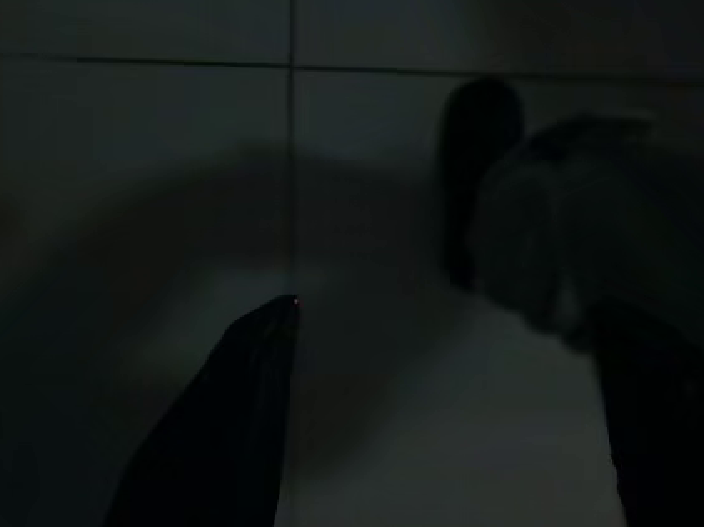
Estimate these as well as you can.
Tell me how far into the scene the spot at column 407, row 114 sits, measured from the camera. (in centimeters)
~56.3 centimeters

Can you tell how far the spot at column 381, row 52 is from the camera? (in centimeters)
~55.7 centimeters

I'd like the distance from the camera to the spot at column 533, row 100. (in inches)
~21.7 inches

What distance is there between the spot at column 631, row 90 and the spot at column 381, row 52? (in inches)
~8.5 inches

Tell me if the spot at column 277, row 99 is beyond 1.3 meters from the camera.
No

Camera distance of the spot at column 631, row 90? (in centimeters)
~54.0 centimeters

